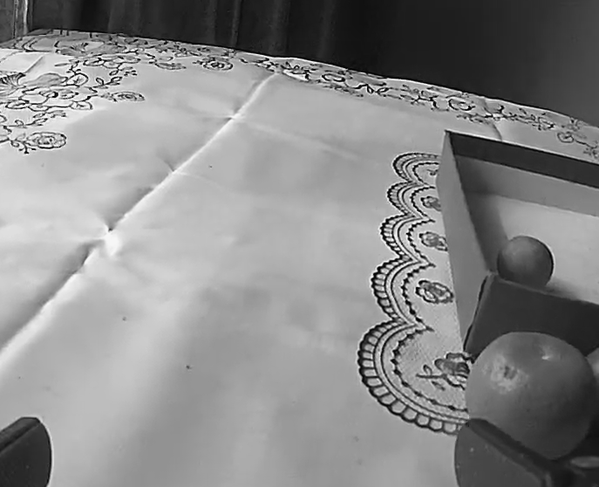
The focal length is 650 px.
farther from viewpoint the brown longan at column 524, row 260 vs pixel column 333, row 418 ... The brown longan at column 524, row 260.
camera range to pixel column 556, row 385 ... 0.188 m.
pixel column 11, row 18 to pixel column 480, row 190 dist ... 0.568 m.
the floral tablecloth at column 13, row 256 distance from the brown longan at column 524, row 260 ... 0.222 m.
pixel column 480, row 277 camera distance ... 0.234 m.
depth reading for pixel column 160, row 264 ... 0.265 m.
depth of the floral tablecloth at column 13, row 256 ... 0.255 m.
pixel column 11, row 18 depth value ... 0.668 m.
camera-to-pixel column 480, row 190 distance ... 0.393 m.
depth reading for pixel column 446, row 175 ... 0.355 m.
